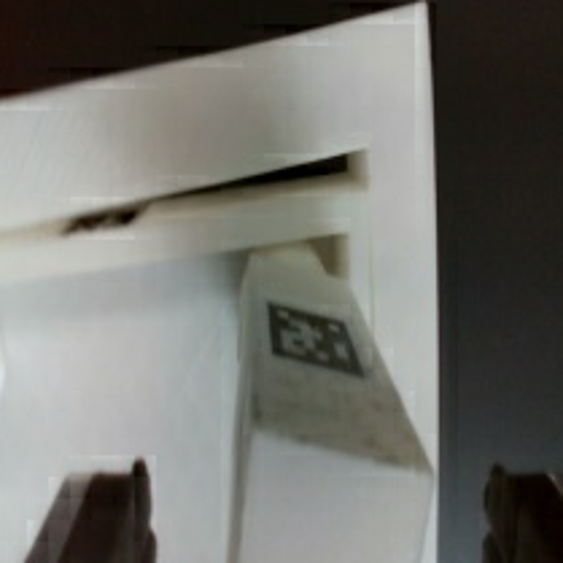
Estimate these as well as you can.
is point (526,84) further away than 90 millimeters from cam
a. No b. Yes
b.
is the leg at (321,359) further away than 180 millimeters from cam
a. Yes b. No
b.
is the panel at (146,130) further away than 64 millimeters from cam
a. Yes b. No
a.
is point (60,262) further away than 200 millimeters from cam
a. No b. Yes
a.
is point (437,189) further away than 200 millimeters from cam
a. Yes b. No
b.
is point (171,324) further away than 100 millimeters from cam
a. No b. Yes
b.
